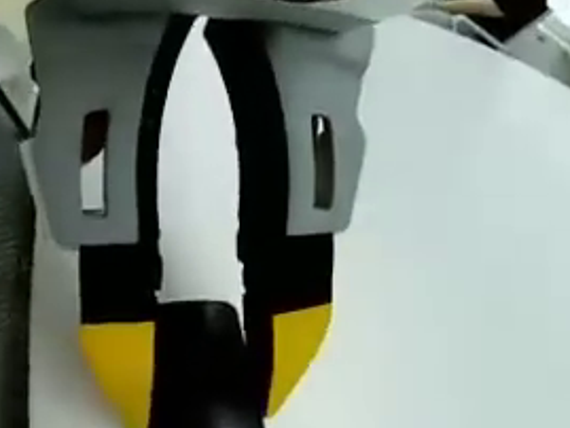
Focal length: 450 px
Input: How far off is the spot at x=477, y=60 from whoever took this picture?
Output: Close to 27.9 inches.
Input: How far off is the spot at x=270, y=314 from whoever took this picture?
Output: Close to 5.6 inches.
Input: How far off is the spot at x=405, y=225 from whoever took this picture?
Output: Close to 10.7 inches.
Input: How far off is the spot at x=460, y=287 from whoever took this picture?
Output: Close to 9.8 inches.
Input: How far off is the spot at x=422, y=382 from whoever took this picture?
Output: Close to 7.5 inches.
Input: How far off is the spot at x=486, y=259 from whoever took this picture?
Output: Close to 10.9 inches.
